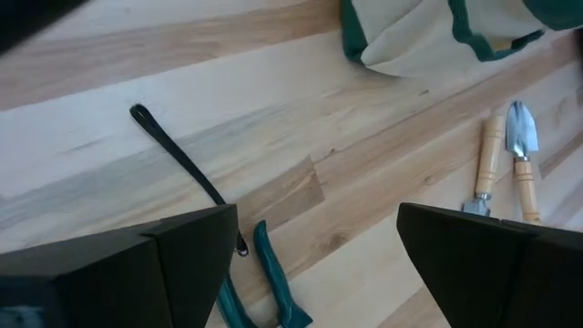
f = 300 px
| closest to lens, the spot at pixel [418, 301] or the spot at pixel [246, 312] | The spot at pixel [246, 312] |
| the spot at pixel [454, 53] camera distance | 8 in |
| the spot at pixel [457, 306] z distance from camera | 3 in |
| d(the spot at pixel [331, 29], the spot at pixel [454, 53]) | 4 in |
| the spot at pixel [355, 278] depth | 10 in |
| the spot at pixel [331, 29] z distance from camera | 10 in |
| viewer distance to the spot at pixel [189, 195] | 8 in |
